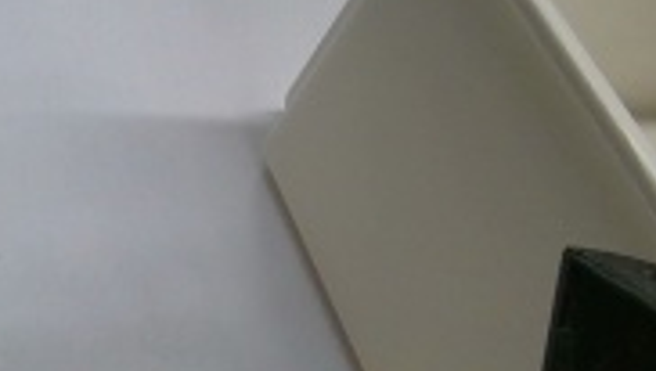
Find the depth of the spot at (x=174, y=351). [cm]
The camera is 16.1 centimetres from the spot at (x=174, y=351).
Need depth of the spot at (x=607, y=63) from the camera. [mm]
It's 281 millimetres away.
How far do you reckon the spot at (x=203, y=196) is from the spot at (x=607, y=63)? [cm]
They're about 15.4 centimetres apart.
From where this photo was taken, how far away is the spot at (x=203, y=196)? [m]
Its depth is about 0.190 metres.
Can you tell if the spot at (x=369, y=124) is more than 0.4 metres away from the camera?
No
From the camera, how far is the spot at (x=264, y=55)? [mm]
Looks like 233 millimetres.
